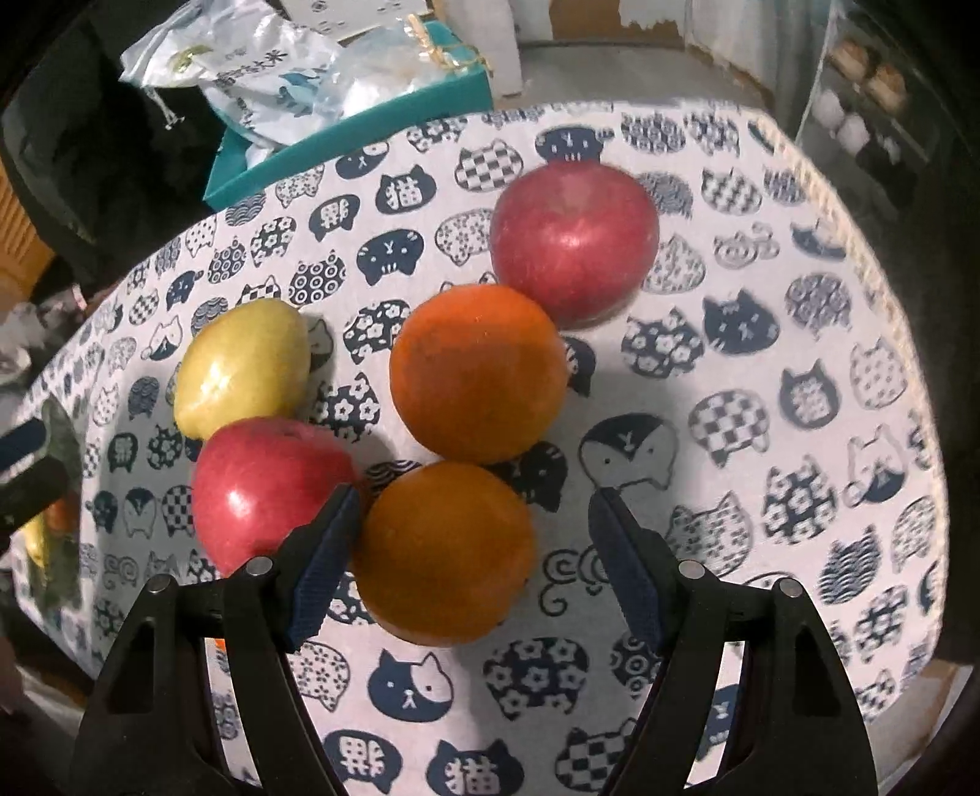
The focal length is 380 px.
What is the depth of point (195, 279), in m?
0.23
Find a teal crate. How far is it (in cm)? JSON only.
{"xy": [457, 95], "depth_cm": 29.8}
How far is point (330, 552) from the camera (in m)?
0.09
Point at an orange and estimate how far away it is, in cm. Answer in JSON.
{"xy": [478, 371], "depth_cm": 11.6}
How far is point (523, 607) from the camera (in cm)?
13.2
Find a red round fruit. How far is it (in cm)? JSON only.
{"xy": [573, 230], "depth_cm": 12.1}
